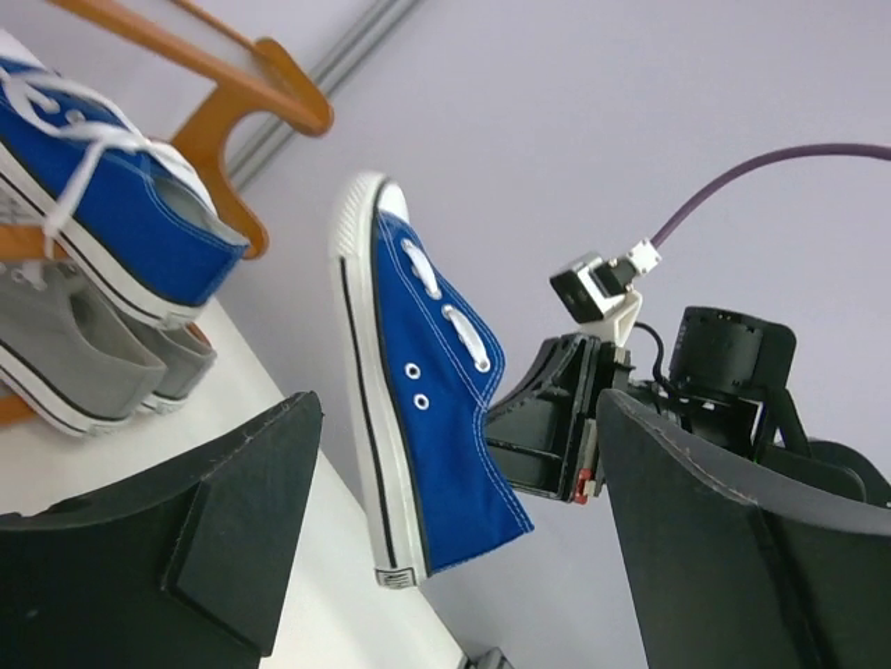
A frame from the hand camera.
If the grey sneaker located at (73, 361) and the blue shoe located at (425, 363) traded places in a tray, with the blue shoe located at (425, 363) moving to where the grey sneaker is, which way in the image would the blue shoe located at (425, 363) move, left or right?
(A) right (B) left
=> B
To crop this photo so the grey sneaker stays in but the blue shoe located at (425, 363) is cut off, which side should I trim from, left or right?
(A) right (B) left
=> A
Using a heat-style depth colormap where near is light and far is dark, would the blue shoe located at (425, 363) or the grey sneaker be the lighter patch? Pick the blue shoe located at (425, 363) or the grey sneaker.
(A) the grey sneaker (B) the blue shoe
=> B
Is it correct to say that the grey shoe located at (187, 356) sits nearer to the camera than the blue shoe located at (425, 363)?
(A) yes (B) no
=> B
